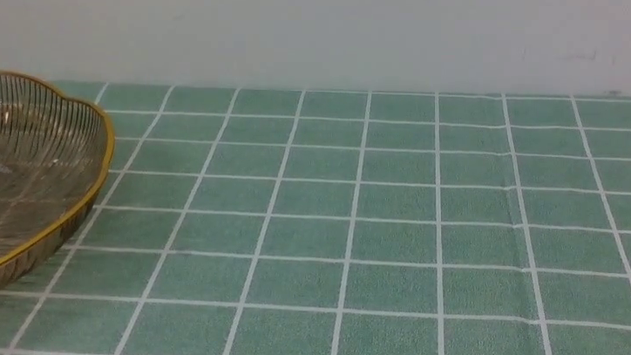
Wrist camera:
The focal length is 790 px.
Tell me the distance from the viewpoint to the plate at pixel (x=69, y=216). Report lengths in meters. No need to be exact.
about 0.37 m
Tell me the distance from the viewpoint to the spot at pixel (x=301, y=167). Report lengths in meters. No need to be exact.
about 0.44 m
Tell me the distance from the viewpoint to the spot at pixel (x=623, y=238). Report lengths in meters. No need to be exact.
about 0.39 m
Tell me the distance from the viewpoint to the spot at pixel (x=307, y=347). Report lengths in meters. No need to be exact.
about 0.33 m
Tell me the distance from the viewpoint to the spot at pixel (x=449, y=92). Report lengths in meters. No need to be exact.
about 0.53 m
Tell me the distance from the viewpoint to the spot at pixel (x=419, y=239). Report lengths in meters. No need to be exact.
about 0.39 m
